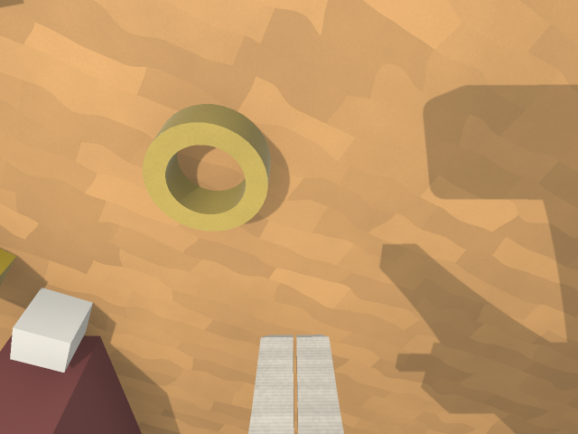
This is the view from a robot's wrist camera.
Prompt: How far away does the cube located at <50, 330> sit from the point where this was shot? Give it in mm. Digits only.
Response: 211

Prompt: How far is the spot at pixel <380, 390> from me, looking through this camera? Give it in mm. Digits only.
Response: 277

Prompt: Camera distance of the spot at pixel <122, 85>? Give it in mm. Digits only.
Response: 161

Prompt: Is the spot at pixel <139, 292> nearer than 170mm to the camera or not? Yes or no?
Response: no

